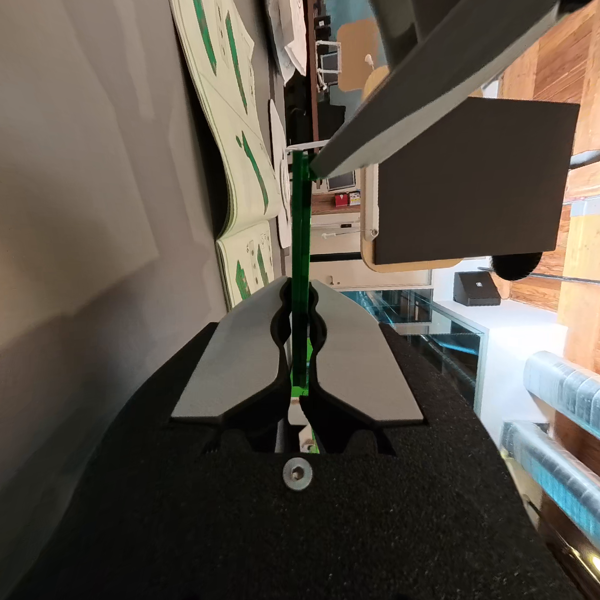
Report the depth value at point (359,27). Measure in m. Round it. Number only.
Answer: 1.5
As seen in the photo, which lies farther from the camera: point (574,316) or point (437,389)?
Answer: point (574,316)
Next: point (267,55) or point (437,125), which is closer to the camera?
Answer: point (267,55)
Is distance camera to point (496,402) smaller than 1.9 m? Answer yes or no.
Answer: no
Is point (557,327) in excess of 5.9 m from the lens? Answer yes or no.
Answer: no
